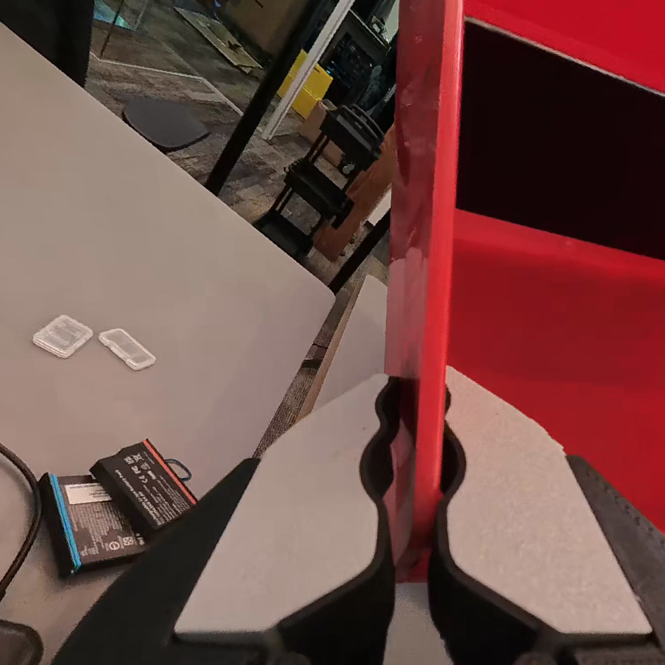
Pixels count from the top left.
The range from the camera to point (118, 106) is 2.67 metres.
Of point (109, 72) and point (199, 655), the one nearer the lens is point (199, 655).
The scene depth at point (342, 154) is 4.08 metres.
